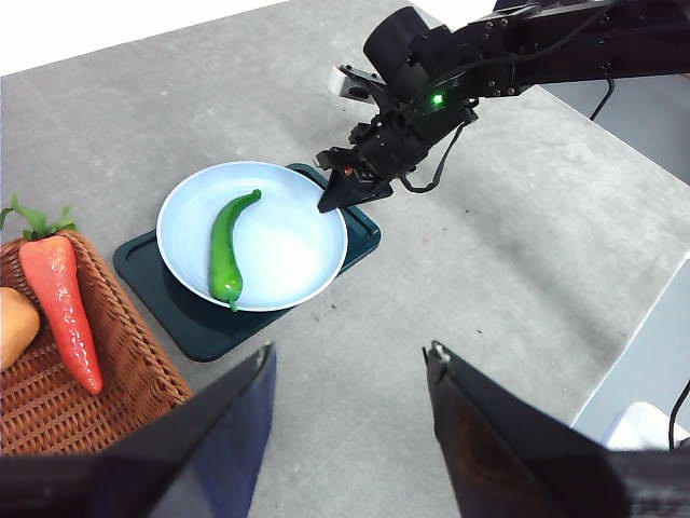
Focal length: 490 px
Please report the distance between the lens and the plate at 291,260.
about 55.0 cm
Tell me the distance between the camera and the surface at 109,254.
about 51.4 cm
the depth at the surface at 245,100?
about 71.3 cm
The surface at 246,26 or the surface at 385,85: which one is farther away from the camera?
the surface at 246,26
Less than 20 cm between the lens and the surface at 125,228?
no
